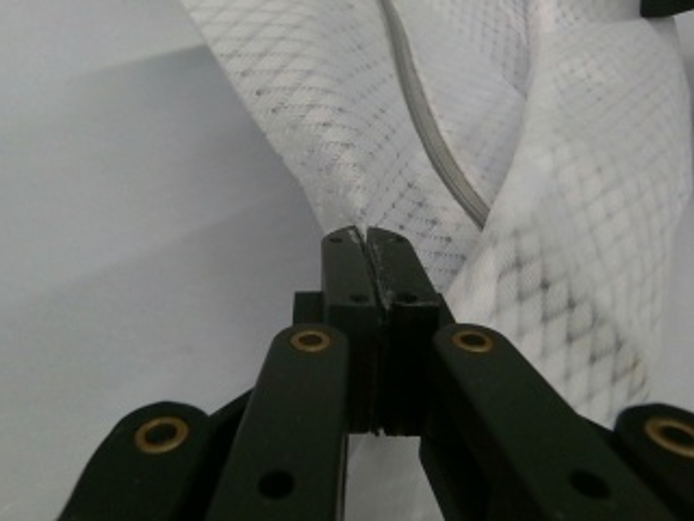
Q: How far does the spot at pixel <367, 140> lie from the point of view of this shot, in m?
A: ~0.158 meters.
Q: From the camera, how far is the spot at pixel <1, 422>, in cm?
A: ~11.0 centimeters.
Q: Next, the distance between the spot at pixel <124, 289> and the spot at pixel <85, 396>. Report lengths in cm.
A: ~3.1 centimeters.
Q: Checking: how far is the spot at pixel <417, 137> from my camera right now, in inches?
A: ~7.2 inches.
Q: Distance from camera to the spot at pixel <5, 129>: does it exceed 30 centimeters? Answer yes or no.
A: No.
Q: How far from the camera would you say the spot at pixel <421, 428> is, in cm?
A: ~8.5 centimeters.
